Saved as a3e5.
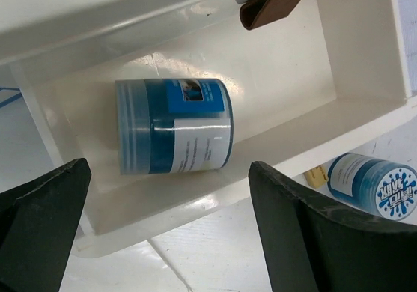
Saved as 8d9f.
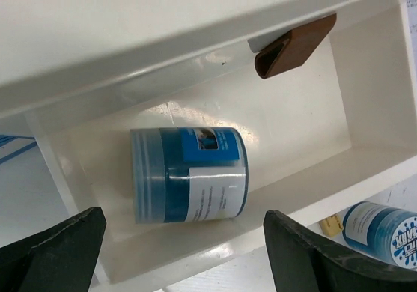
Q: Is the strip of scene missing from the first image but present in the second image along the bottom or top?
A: top
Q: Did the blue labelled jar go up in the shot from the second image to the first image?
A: yes
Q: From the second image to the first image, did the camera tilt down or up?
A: down
